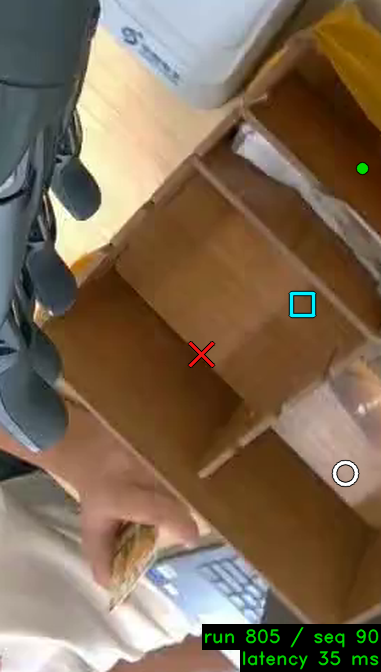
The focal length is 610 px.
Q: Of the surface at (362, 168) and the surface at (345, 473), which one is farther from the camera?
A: surface at (345, 473)
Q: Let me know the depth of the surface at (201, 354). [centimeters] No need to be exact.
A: 32
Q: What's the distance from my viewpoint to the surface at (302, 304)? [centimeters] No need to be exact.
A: 29
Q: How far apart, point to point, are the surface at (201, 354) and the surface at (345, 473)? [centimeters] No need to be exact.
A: 10
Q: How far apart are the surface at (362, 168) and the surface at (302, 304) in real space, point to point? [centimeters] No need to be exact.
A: 7
